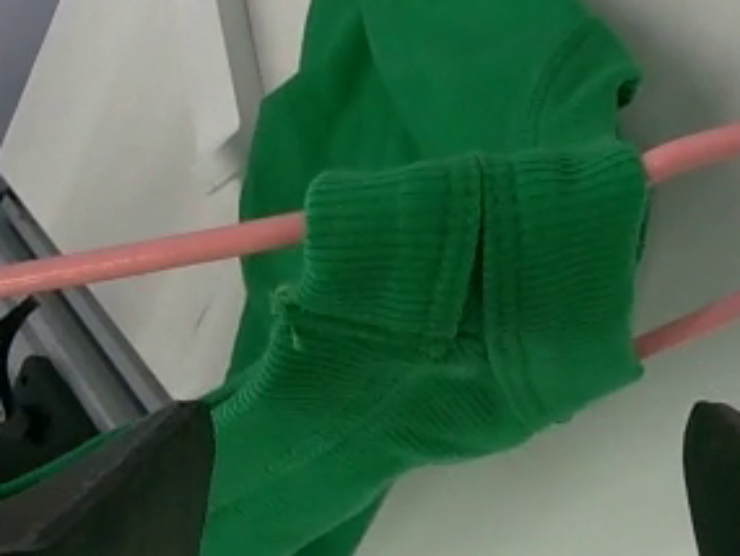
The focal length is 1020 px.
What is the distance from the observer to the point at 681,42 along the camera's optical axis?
314 millimetres

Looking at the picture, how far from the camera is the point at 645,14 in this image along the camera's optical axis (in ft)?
1.072

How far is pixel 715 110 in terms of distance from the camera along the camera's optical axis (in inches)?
11.85

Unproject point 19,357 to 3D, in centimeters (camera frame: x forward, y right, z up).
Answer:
(59.9, -20.0, -4.6)

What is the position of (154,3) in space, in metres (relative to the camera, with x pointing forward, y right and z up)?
(0.571, -0.117, 0.150)

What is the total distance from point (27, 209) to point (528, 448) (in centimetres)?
46.9

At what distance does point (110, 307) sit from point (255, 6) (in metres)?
0.174

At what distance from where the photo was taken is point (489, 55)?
1.063ft

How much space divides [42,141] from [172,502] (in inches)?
21.67

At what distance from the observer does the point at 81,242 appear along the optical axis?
581mm

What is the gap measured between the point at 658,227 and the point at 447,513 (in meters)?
0.122

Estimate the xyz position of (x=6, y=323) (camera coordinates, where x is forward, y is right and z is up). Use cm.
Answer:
(60.3, -20.8, -2.6)

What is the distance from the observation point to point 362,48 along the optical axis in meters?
0.410

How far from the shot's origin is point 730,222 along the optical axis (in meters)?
0.290

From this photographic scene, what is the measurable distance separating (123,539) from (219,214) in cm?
38.0

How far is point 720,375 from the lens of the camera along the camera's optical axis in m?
0.284

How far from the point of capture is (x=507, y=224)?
162 millimetres
